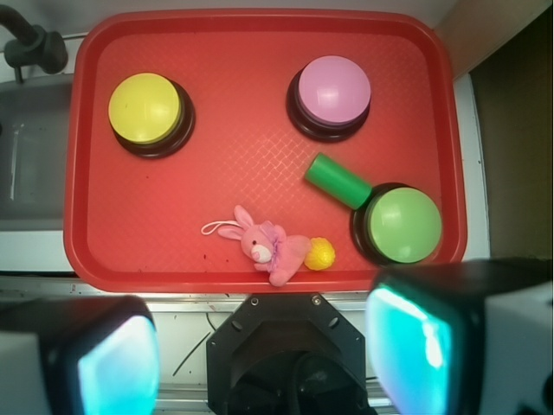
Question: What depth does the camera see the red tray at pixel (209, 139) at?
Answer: Its depth is about 0.304 metres.

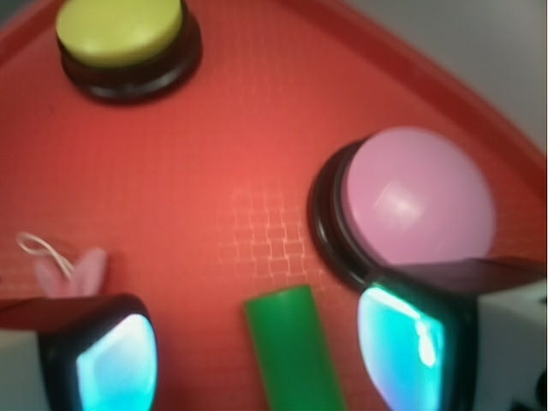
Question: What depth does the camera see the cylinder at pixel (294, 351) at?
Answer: Its depth is about 0.107 metres.

